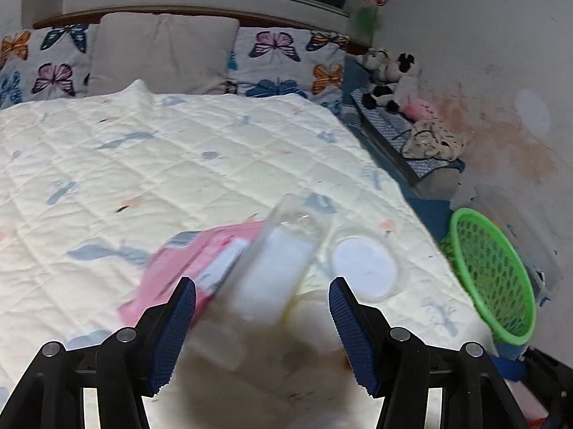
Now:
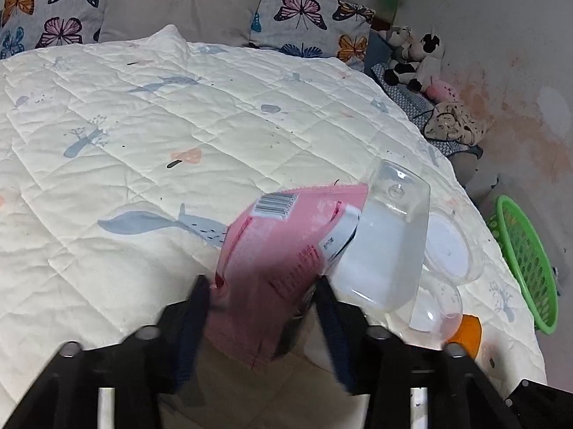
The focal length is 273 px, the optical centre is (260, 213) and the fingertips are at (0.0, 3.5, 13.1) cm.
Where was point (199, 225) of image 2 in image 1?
[133, 254]
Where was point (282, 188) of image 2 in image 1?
[203, 224]
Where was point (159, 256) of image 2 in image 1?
[103, 275]
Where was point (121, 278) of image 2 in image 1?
[78, 289]
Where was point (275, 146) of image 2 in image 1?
[204, 189]
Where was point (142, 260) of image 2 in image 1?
[92, 278]
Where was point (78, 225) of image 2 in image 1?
[53, 253]
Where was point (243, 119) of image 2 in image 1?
[183, 168]
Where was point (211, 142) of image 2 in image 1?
[153, 190]
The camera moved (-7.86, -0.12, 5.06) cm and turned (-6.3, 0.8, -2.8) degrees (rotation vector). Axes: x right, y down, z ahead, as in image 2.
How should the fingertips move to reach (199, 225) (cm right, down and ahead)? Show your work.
In image 1: (133, 254)
Lens distortion: too large to triangulate
Estimated depth ≈ 17.4 cm
Right of the camera = (x - centre x) · depth / focal length = (199 - 260) · 17.4 / 273 = -3.9 cm
Down from the camera = (y - centre y) · depth / focal length = (225 - 213) · 17.4 / 273 = 0.8 cm
From the fingertips = (right, down, depth) - fingertips = (-3.9, 0.8, 17.4) - (0.0, 3.5, 13.1) = (-3.9, -2.7, 4.3) cm
Would closing now pinch that exact spot? no
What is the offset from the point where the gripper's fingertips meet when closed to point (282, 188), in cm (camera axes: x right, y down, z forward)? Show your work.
In image 1: (203, 224)
Lens distortion: small
With the camera's turn undone = (203, 224) rotated by (6.3, -0.8, 2.8) degrees = (199, 191)
Disparity in x = 199 - 282 = -83 px
Pixels from centre = 199 - 260 = -61 px
Depth = (focal length · move right - pixels from centre · move ahead) / disparity = (273 · (-7.86) - (-61) · 5.06) / (-83) = (-2145.78 - (-308.66)) / (-83) = -1837.12 / (-83) = 22.1 cm
Right of the camera = (x - centre x) · depth / focal length = (282 - 260) · 22.1 / 273 = 1.8 cm
Down from the camera = (y - centre y) · depth / focal length = (188 - 213) · 22.1 / 273 = -2.0 cm
From the fingertips = (right, down, depth) - fingertips = (1.8, -2.0, 22.1) - (0.0, 3.5, 13.1) = (1.8, -5.5, 9.0) cm
Would closing now pinch that exact spot? no
